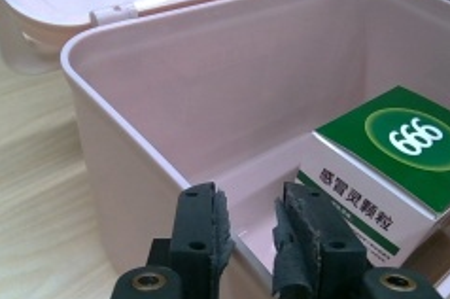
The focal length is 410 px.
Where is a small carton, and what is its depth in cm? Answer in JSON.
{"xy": [399, 156], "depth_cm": 21.4}
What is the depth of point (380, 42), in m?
0.272
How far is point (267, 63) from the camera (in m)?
0.255
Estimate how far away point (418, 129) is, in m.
0.231
